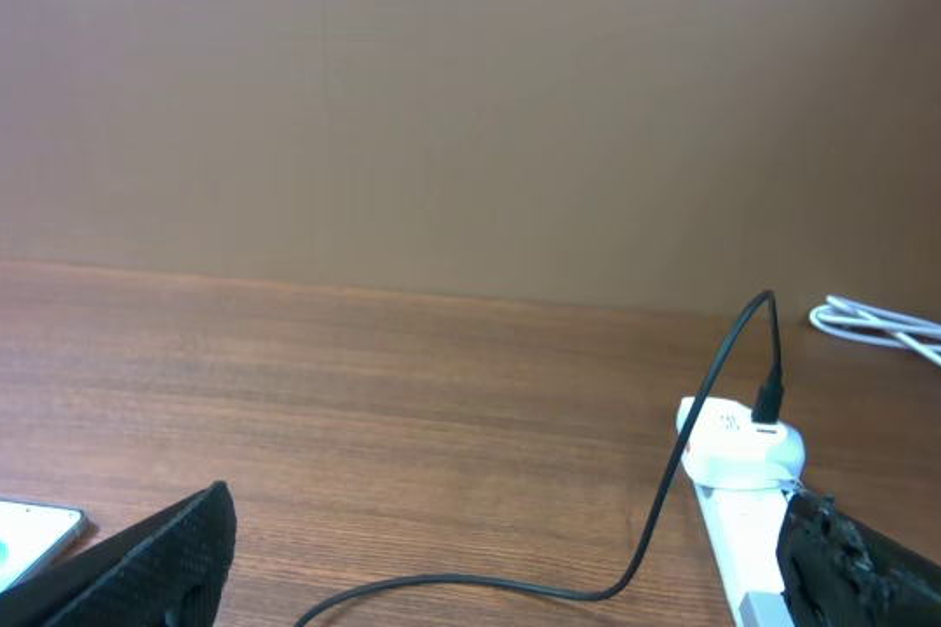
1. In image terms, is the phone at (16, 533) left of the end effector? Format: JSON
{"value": true}
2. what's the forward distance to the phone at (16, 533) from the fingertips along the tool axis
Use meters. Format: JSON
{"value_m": 0.152}
